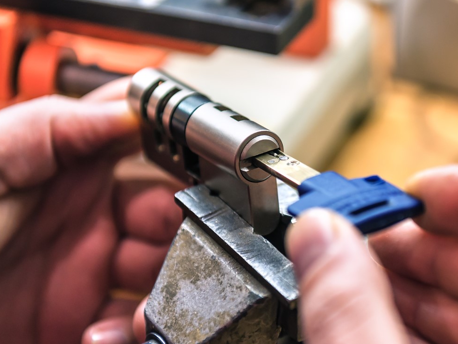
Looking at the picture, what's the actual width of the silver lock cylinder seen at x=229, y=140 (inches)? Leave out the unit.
0.8
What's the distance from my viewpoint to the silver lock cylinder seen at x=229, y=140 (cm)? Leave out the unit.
32.1
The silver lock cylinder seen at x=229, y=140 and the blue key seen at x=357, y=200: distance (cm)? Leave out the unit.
5.5
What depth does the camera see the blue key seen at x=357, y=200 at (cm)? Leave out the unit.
29.5
